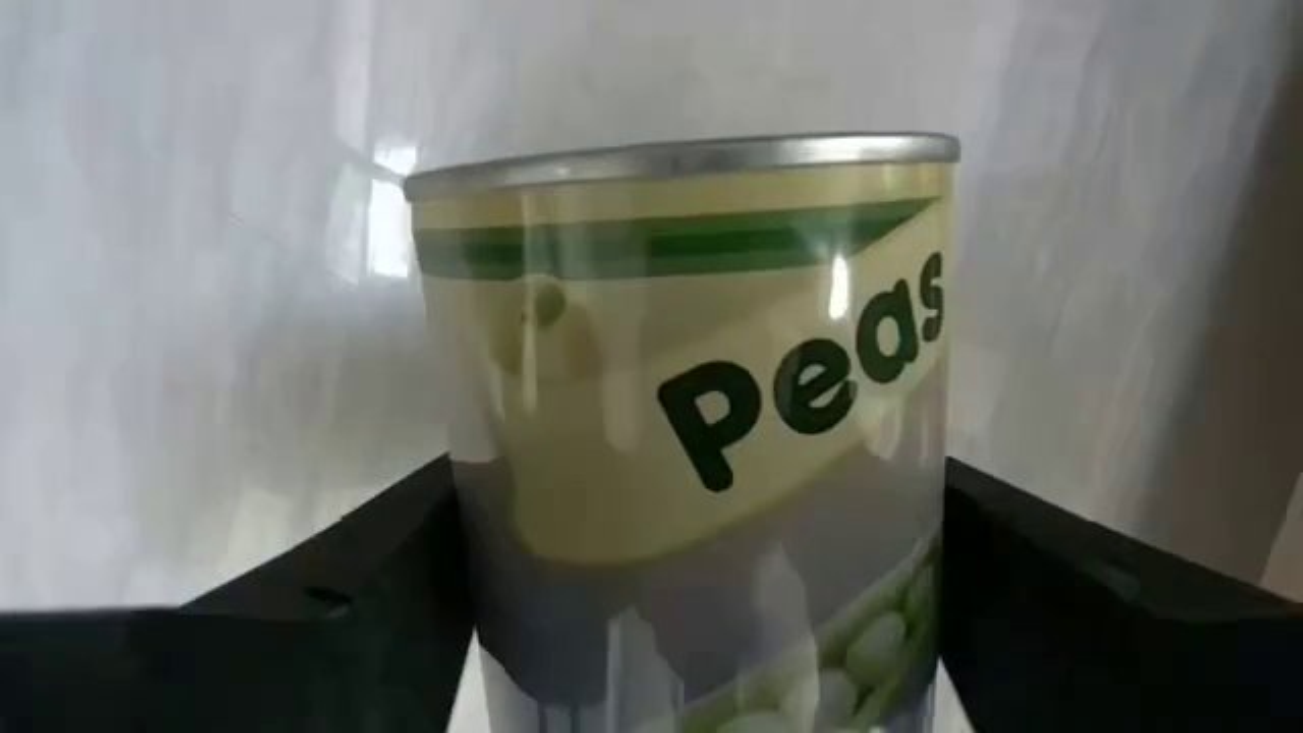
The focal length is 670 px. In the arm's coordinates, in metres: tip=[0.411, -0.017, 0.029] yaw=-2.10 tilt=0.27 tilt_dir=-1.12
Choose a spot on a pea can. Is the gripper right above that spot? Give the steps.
Pea can: pixel (703, 408)
Spot straight below the gripper: (710, 478)
Error right in the image ≈ -0.012 m
Error up in the image ≈ 0.020 m
Image right, in the arm's axes = (cos(yaw), sin(yaw)) = (cos(-2.10), sin(-2.10)) = (-0.505, -0.863)
Image up, in the arm's axes = (-sin(yaw), cos(yaw)) = (0.863, -0.505)
Move = error right × image right + error up × image up = -0.012 × (-0.505, -0.863) + 0.020 × (0.863, -0.505) = (0.023, 0.000) m
Target = tip + move = (0.411, -0.017) + (0.023, 0.000) = (0.434, -0.017) m
Length of the move = √(0.023² + 0.000²) = 0.023 m
Lined up (within 0.02 m)? 0.023 ≥ 0.02, so no
